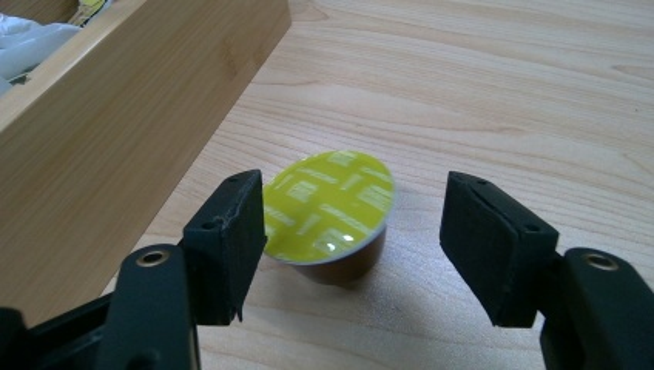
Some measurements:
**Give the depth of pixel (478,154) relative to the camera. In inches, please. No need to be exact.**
6 inches.

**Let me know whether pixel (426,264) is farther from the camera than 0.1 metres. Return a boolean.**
True

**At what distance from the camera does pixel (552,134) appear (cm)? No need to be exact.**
17 centimetres.

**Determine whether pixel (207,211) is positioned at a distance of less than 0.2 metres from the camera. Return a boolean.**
True

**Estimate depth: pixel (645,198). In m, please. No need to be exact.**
0.14 metres.

